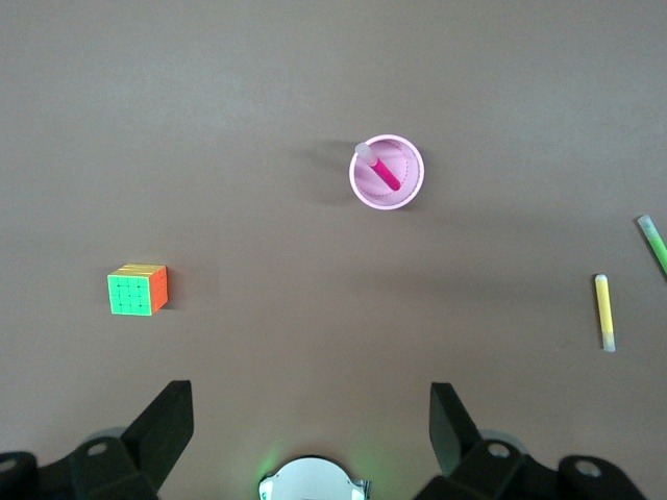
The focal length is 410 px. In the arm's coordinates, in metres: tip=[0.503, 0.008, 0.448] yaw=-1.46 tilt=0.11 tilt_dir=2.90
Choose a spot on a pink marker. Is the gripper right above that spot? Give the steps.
Pink marker: pixel (365, 151)
Spot straight below the gripper: (340, 239)
Gap right in the picture ≈ 0.035 m
Gap up in the picture ≈ 0.121 m
Picture right, in the arm's axes = (cos(yaw), sin(yaw)) = (cos(-1.46), sin(-1.46)) = (0.111, -0.994)
Picture up, in the arm's axes = (-sin(yaw), cos(yaw)) = (0.994, 0.111)
Move = gap right × picture right + gap up × picture up = 0.035 × (0.111, -0.994) + 0.121 × (0.994, 0.111) = (0.124, -0.021) m
Target = tip + move = (0.503, 0.008) + (0.124, -0.021) = (0.627, -0.013) m
Distance to move = √(0.124² + (-0.021)²) = 0.126 m
Lined up (within 0.02 m)? 0.126 ≥ 0.02, so no
